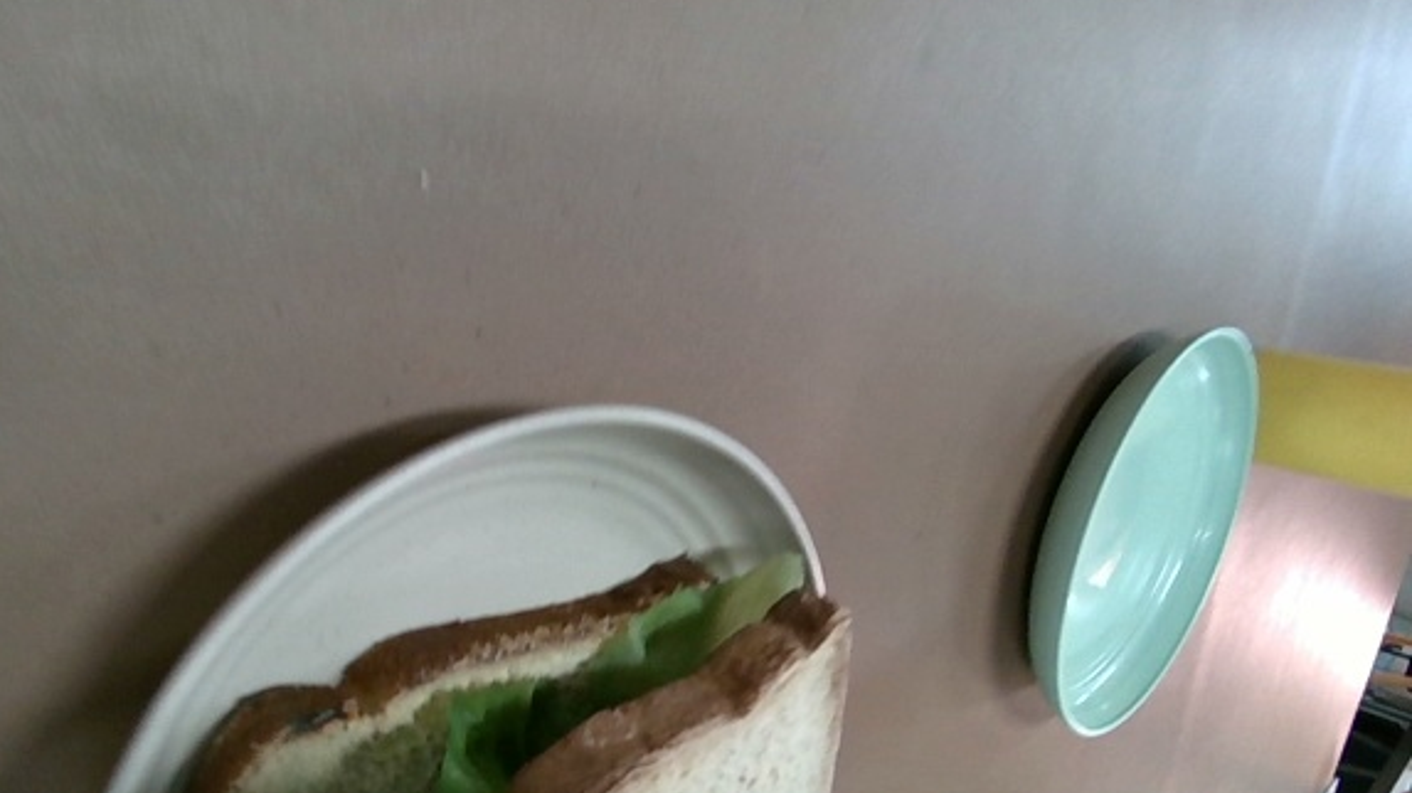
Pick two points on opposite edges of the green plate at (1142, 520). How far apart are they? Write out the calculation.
True span: about 18.7 cm
Edge pixels: (1067, 723), (1207, 333)
Span in pixels = sqrt((1207 - 1067)^2 + (723 - 333)^2) = 414 px
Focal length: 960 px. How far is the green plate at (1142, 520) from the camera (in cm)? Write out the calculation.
Depth = focal length * true span / span in pixels = 960 * 18.7 / 414 = 43.4 cm
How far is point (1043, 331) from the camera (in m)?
0.363
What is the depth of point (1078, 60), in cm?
32.5
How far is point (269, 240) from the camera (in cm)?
16.5
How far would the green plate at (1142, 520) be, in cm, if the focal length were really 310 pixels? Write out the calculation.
Depth = focal length * true span / span in pixels = 310 * 18.7 / 414 = 14.0 cm
